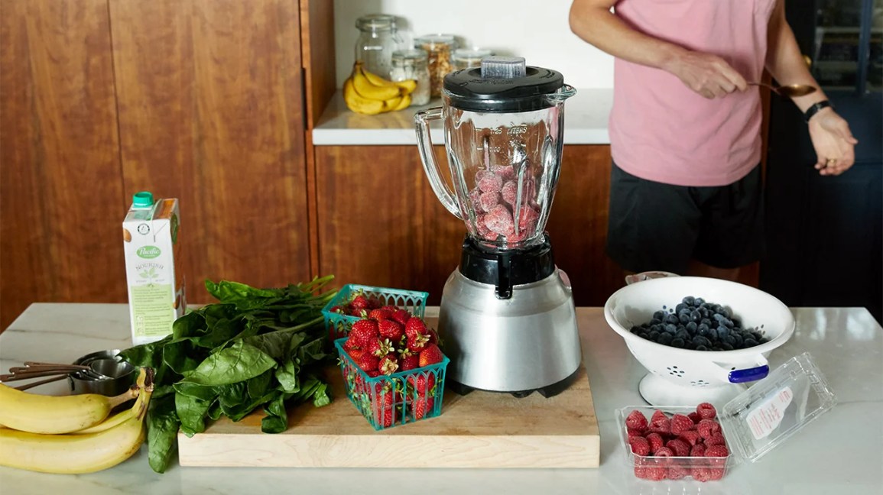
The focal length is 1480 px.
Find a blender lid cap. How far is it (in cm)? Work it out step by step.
Location: (502, 86)
Edge pixels: (444, 87), (563, 85)
Apparent size = sqrt((563 - 444)**2 + (87 - 85)**2) = 119 px
Physical size ~ 13.7 cm
Distance from the camera = focal length * physical size / apparent size = 1480 * 13.7 / 119 = 170.4 cm
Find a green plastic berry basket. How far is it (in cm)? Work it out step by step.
Location: (394, 392)
Edge pixels: (343, 382), (442, 399)
Apparent size = sqrt((442 - 343)**2 + (399 - 382)**2) = 100 px
Physical size ~ 11.2 cm
Distance from the camera = focal length * physical size / apparent size = 1480 * 11.2 / 100 = 165.8 cm
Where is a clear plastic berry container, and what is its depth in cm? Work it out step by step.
Location: (741, 422)
Edge pixels: (631, 470), (827, 386)
Apparent size = sqrt((827 - 631)**2 + (470 - 386)**2) = 213 px
Physical size ~ 23.9 cm
Distance from the camera = focal length * physical size / apparent size = 1480 * 23.9 / 213 = 166.1 cm
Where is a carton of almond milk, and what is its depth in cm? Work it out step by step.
Location: (153, 266)
Edge pixels: (149, 192), (153, 341)
Apparent size = sqrt((153 - 149)**2 + (341 - 192)**2) = 149 px
Physical size ~ 17.8 cm
Distance from the camera = focal length * physical size / apparent size = 1480 * 17.8 / 149 = 176.8 cm
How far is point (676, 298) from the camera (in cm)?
183.8
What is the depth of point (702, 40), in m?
2.27
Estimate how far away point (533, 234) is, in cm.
178.5
